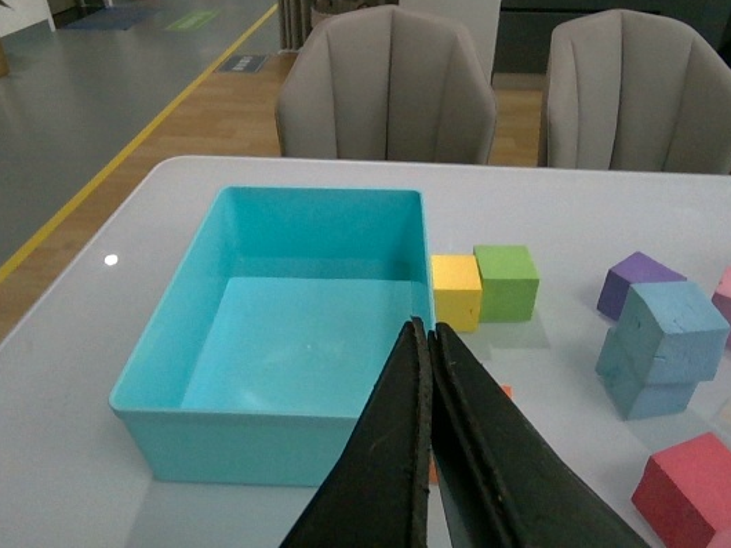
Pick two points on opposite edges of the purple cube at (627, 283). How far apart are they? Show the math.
Real size ≈ 7.7 cm
Opposite edges: (597, 302), (661, 264)
Size in pixels = sqrt((661 - 597)^2 + (302 - 264)^2) = 74 px
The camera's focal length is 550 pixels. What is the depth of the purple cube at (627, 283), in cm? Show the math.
Depth = focal length * real size / size in pixels = 550 * 7.7 / 74 = 57.2 cm
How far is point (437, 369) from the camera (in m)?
0.08
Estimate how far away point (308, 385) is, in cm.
52.0
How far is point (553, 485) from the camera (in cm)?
6.2
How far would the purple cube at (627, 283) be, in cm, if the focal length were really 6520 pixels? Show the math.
Depth = focal length * real size / size in pixels = 6520 * 7.7 / 74 = 678.4 cm
